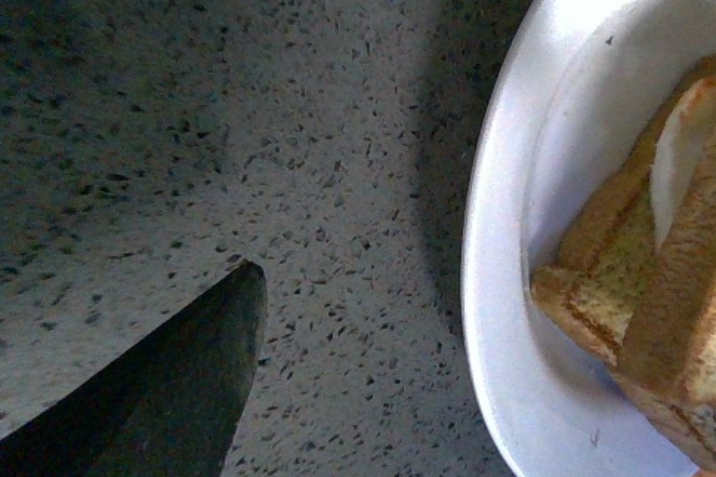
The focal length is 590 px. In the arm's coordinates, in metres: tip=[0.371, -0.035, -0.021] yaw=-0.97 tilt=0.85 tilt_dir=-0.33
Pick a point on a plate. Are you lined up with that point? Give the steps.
Plate: at (493, 242)
Spot straight below the gripper: (331, 237)
Error right in the picture: about 0.028 m
Error up in the picture: about 0.000 m
Picture right, in the arm's axes = (cos(yaw), sin(yaw)) = (cos(-0.97), sin(-0.97)) = (0.565, -0.825)
Picture up, in the arm's axes = (-sin(yaw), cos(yaw)) = (0.825, 0.565)
Move = error right * picture right + error up * picture up = 0.028 * (0.565, -0.825) + 0.000 * (0.825, 0.565) = (0.016, -0.023) m
Goal = tip + move = (0.371, -0.035) + (0.016, -0.023) = (0.387, -0.058) m
Length of the move = sqrt(0.016^2 + (-0.023)^2) = 0.028 m
Lined up (within 0.02 m)? 0.028 >= 0.02, so no
